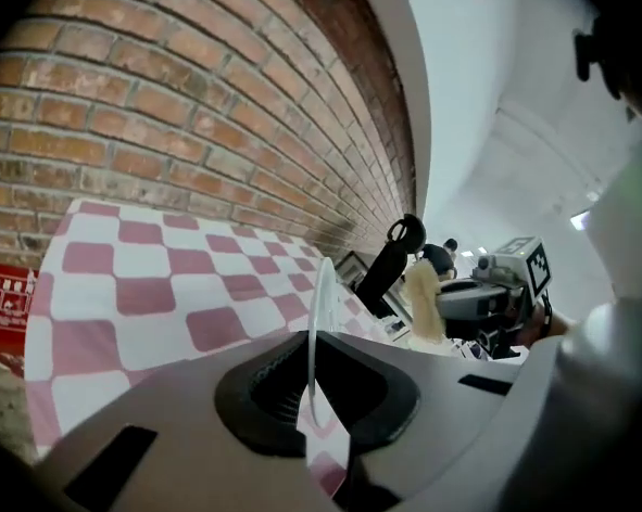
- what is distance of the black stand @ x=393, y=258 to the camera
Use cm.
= 66.3
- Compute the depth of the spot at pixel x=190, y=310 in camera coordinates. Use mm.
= 197
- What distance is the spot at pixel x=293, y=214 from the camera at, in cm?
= 58.1
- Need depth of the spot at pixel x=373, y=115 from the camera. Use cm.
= 44.1
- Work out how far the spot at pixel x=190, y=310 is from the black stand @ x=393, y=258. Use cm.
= 68.4
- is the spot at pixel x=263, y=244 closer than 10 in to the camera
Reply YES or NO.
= NO.
